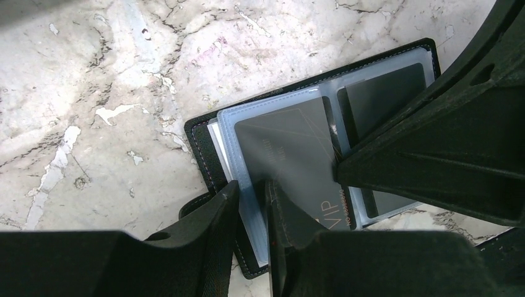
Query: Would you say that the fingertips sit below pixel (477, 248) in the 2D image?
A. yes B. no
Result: B
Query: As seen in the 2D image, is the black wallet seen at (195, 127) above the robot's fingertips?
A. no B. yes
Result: B
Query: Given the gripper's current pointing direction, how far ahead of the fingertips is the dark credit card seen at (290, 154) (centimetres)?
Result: 1.5 cm
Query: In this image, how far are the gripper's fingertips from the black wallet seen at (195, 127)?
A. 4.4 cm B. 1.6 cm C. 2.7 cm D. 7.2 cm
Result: A
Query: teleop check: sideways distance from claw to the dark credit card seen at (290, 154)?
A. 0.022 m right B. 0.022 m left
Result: A
